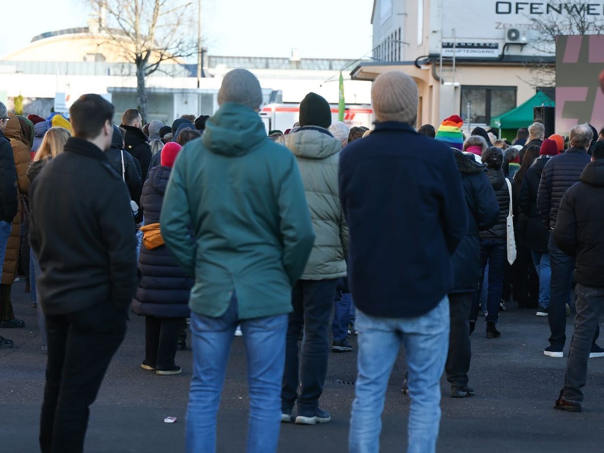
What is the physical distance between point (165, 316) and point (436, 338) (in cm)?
377

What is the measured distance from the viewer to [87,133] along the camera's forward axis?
5155 mm

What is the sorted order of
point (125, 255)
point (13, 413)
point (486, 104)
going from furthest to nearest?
point (486, 104), point (13, 413), point (125, 255)

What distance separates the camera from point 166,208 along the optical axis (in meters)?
5.15

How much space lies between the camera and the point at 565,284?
392 inches

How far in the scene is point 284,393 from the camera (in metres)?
7.12

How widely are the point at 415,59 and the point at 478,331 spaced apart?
125 ft

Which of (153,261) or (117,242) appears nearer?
(117,242)

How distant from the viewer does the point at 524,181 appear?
39.5 ft

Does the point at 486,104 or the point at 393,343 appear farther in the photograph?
the point at 486,104

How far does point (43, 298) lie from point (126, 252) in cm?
46

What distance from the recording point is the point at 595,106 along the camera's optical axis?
1818 centimetres

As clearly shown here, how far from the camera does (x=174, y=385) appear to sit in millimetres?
8279

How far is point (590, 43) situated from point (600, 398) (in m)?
11.3

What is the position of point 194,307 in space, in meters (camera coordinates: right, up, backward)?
(-0.49, -0.37, -5.10)

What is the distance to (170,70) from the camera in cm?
6920

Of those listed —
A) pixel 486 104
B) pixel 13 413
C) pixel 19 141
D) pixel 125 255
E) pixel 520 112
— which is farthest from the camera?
pixel 486 104

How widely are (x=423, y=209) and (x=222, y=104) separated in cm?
106

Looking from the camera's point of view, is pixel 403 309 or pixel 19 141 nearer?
pixel 403 309

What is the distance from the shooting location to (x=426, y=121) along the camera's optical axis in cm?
4769

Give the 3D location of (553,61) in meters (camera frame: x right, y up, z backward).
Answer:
(9.82, 6.46, -43.57)

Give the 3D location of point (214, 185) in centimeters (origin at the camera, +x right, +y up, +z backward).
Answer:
(-40, 19, -506)

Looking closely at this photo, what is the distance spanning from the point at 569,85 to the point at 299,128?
1166cm
